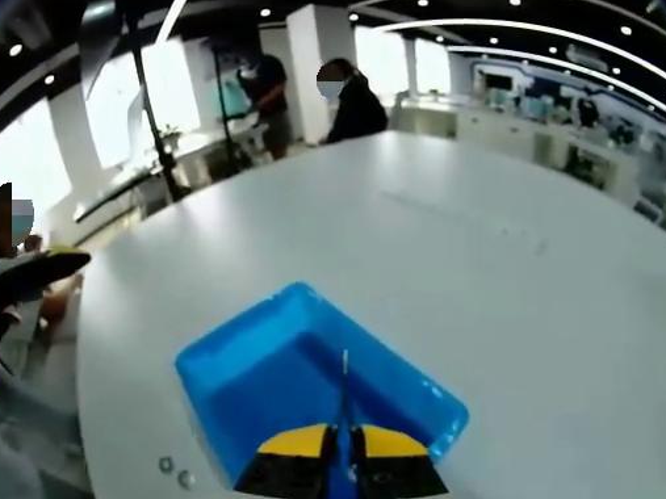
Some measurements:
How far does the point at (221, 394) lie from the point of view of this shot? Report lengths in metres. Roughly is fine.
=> That's 0.20 metres.
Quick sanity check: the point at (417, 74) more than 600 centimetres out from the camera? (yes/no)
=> No
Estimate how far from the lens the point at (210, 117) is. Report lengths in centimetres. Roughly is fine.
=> It's about 343 centimetres away.
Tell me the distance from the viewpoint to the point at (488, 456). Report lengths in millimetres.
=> That's 130 millimetres.
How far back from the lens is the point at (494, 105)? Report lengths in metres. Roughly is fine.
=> The point at (494, 105) sits about 3.70 metres away.
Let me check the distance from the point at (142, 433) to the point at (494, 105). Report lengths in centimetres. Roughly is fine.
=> Somewhere around 529 centimetres.
